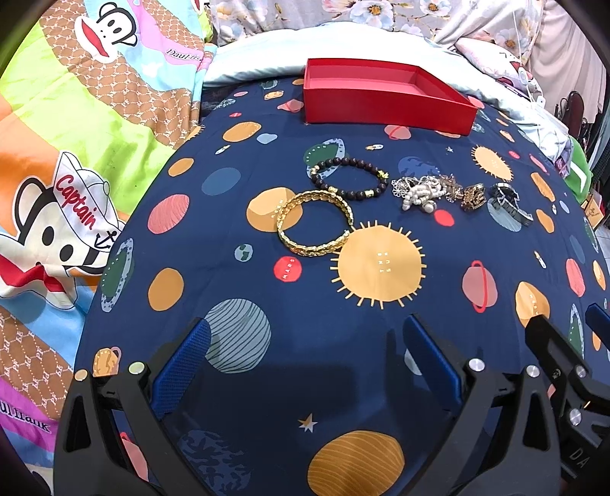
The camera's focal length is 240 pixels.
Relative to the camera, the point at [391, 321] sits at a depth of 13.4 cm.
Relative to the camera, the point at [271, 391] sits at a depth of 11.5 cm.
Relative to the camera, the point at [379, 53] sits at a depth of 47.2 cm.
Relative to the camera, the point at [368, 289] sits at a depth of 14.7 cm.
Relative to the camera, the point at [450, 277] sits at a depth of 14.7 cm.
Relative to the camera, the point at [489, 301] sits at a depth of 13.2 cm.
A string stretched from the point at [368, 289] to the point at [491, 181] would measure 21.5 cm.
The depth of the point at [491, 181] is 20.4 cm.
